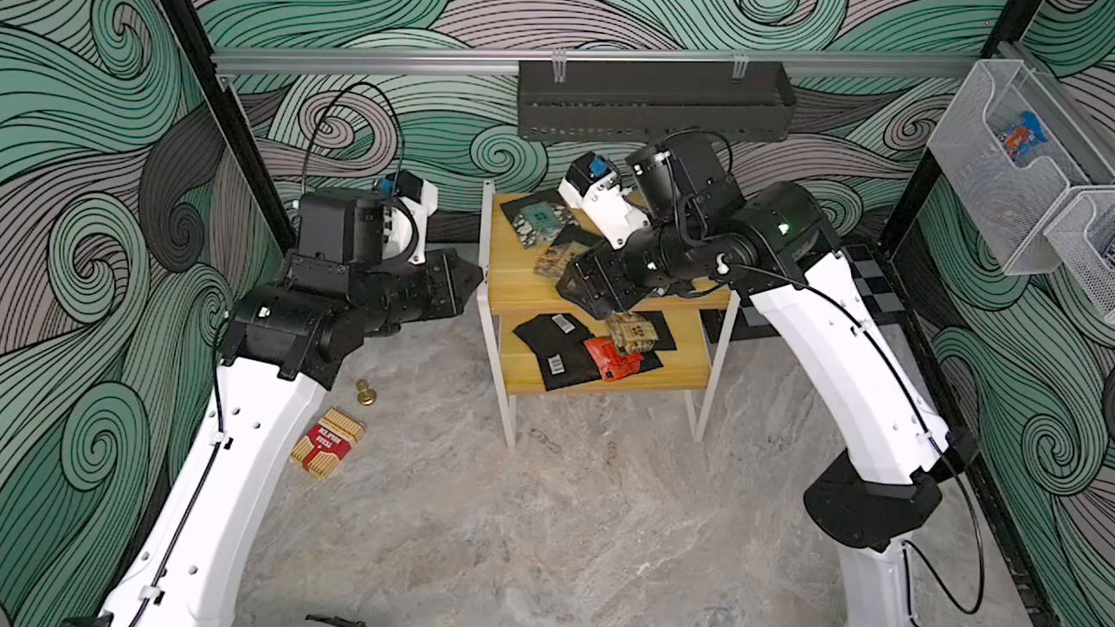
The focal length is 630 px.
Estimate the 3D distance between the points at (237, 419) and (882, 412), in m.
0.462
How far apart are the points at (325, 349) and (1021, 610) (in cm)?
91.8
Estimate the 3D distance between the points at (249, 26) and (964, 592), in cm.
128.0
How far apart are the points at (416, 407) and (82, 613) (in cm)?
46.8
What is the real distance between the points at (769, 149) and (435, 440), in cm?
75.9
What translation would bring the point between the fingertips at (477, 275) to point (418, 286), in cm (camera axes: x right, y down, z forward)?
-4.1, 1.3, -11.0
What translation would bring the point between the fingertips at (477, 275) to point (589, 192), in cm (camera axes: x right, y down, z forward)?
12.0, -7.5, -10.6
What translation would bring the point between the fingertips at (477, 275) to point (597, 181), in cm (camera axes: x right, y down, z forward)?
12.8, -8.6, -10.6
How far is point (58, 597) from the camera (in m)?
0.701
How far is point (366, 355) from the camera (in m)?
1.077
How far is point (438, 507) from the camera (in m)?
0.905
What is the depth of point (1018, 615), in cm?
80.6
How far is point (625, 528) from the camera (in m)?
0.882
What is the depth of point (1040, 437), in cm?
88.8
